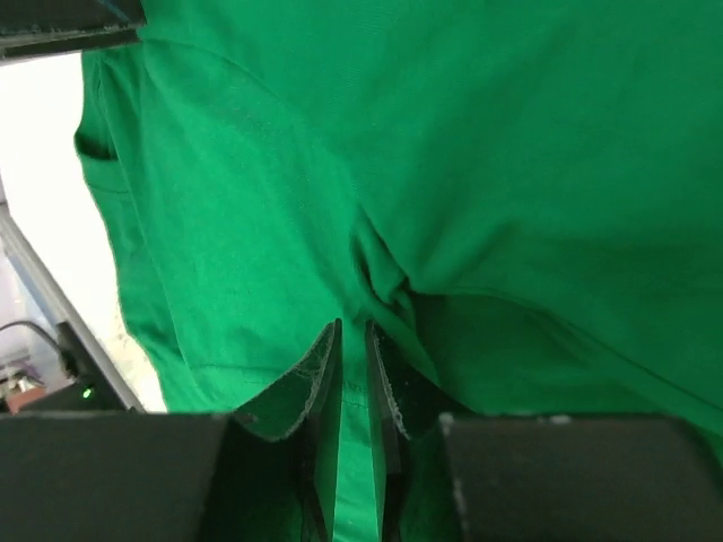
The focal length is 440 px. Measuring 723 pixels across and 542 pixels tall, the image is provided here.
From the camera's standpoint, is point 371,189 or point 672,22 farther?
point 371,189

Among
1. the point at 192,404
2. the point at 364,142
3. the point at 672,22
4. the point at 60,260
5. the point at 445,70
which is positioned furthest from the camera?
the point at 60,260

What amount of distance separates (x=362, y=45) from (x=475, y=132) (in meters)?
0.039

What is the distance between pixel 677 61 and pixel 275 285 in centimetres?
14.2

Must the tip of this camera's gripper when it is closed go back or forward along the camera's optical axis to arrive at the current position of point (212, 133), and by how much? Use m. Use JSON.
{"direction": "forward", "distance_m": 0.020}

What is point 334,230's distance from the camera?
5.64 inches

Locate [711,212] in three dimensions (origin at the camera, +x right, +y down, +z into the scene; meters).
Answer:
(0.063, -0.011, 0.078)

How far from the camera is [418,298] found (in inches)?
5.12

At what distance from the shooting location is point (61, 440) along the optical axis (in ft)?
0.108

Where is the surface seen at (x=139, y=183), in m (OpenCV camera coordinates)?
(-0.115, -0.046, 0.230)

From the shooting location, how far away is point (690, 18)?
72mm

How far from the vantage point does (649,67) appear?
0.077 m

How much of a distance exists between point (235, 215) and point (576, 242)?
0.433 ft

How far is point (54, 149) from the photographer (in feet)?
1.084

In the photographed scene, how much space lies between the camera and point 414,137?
0.112 meters

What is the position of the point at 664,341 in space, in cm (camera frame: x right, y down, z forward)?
(6.2, 1.4, 8.8)

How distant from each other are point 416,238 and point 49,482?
0.322 feet

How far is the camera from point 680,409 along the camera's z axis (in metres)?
0.091

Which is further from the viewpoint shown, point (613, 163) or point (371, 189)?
point (371, 189)

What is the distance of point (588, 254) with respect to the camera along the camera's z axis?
0.094 m

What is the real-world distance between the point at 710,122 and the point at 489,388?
0.258 ft

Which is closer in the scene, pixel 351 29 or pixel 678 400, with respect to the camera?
pixel 678 400

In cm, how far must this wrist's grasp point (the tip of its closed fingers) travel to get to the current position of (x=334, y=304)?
1.3

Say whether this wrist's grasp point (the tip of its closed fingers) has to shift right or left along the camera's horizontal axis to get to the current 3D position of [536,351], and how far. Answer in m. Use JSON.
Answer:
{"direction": "right", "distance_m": 0.047}

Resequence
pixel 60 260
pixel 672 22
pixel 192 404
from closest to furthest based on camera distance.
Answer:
1. pixel 672 22
2. pixel 192 404
3. pixel 60 260

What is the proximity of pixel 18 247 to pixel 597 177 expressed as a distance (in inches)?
24.97

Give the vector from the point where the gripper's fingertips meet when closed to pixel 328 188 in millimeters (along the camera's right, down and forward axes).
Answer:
(-8, -47, -10)
